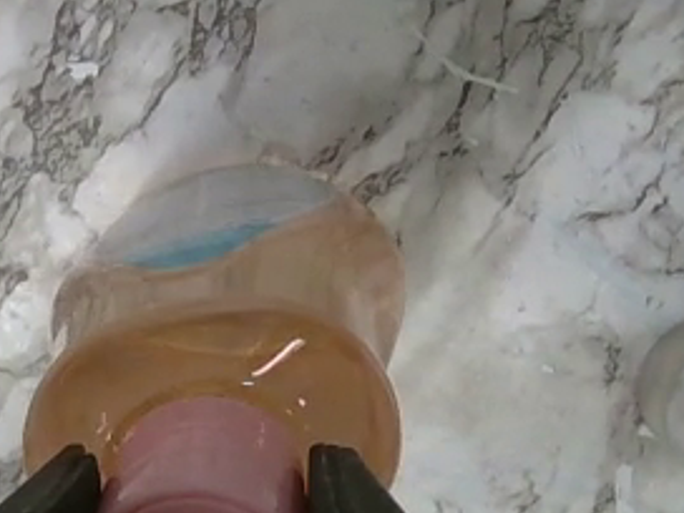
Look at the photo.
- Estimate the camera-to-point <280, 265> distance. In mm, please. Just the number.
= 181
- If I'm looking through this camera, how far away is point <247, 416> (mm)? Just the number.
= 140
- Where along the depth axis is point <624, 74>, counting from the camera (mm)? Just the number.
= 321
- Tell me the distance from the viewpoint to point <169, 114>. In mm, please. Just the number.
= 309
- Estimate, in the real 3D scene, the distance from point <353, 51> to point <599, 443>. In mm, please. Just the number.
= 157
